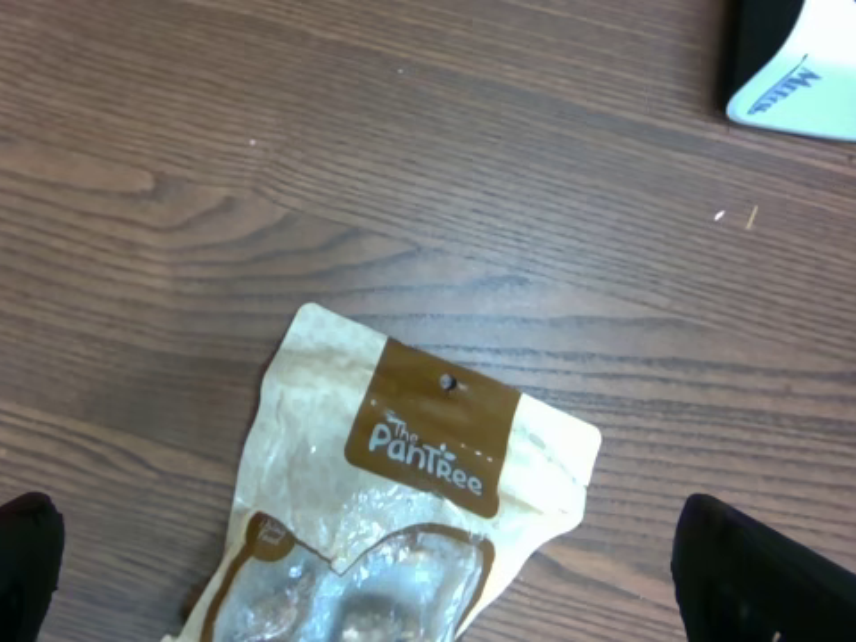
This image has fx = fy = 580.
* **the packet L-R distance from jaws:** Right: 2.6 cm
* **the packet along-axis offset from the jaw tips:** 14.0 cm
